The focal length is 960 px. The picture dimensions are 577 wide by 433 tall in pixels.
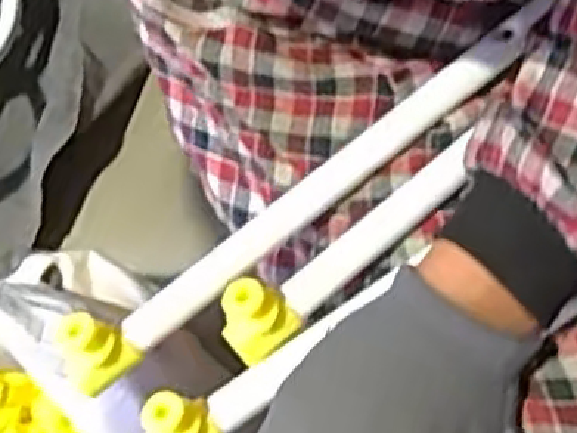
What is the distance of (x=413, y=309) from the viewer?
1.128 ft

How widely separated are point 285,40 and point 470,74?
0.083 meters

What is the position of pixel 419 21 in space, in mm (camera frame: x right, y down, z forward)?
(56, -82, 404)

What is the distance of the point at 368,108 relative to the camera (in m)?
0.420

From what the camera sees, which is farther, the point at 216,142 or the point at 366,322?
the point at 216,142

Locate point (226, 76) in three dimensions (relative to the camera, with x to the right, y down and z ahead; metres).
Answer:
(-0.027, -0.062, 0.426)

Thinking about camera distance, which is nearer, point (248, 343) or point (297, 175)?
point (248, 343)

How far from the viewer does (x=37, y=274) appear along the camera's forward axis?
66.0 cm

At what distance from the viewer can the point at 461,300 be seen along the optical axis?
1.122 ft

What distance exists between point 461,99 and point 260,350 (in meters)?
0.138

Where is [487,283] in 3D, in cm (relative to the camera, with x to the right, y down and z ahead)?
(7.0, 2.3, 33.8)

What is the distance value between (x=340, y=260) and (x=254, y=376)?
0.058 meters

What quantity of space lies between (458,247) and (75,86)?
0.547 metres

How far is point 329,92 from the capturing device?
0.425 metres

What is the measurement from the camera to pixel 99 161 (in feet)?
2.809

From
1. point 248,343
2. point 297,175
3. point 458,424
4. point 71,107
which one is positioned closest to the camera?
point 458,424

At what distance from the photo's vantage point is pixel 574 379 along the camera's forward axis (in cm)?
37.5

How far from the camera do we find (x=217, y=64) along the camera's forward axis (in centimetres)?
42.5

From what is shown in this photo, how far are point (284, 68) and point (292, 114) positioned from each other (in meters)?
0.022

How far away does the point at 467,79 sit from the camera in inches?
16.32

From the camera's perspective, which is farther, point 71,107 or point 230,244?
point 71,107

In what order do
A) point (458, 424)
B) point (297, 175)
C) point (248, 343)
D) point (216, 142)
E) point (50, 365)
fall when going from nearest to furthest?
point (458, 424) → point (248, 343) → point (297, 175) → point (216, 142) → point (50, 365)

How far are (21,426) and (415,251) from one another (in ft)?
1.258
